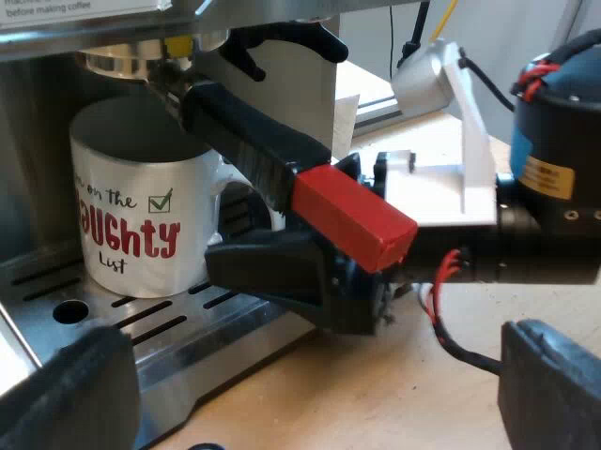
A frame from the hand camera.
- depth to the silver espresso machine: 32.1 cm
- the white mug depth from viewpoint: 29.5 cm
